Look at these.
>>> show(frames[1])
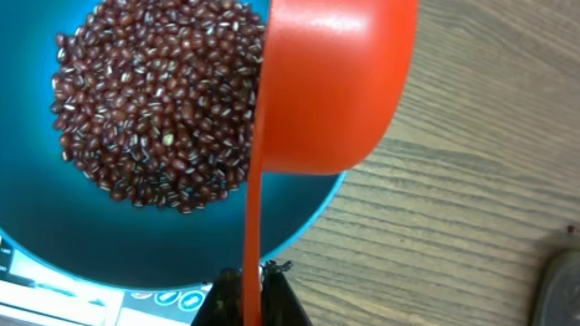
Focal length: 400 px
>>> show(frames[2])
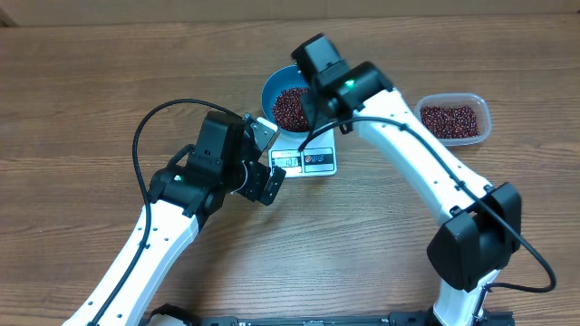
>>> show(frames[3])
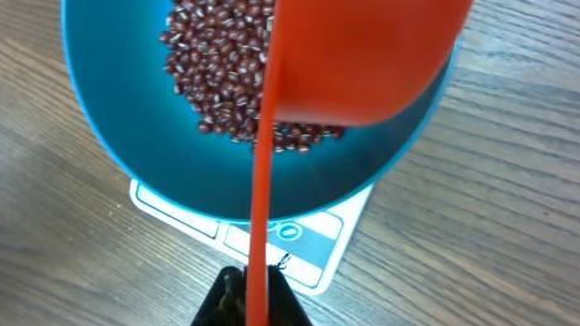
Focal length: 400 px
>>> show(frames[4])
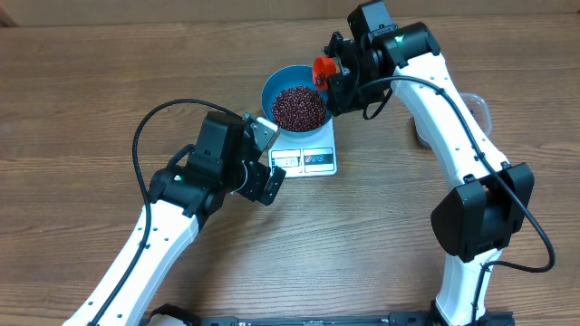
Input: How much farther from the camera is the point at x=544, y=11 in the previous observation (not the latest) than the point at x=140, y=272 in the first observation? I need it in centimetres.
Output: 5.4 cm.
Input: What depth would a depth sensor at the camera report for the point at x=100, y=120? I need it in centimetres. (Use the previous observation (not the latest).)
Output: Roughly 18.1 cm.
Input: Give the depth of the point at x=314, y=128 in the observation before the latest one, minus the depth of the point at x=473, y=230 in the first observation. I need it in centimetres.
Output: -8.5 cm.
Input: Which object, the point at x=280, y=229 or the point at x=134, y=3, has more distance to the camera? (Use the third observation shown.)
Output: The point at x=280, y=229.
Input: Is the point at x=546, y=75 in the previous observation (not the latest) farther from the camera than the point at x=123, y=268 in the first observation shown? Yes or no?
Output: Yes.
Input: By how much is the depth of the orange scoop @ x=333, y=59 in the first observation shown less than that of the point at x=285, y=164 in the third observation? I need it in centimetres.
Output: 10.8 cm.
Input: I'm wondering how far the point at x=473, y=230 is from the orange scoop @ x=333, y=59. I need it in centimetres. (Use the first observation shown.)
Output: Roughly 24.0 cm.
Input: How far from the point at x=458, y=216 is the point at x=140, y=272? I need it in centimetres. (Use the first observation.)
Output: Roughly 21.8 cm.
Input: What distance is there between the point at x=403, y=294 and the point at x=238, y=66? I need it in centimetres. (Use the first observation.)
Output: Roughly 18.9 cm.
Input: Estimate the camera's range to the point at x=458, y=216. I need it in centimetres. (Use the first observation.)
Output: Roughly 28.9 cm.
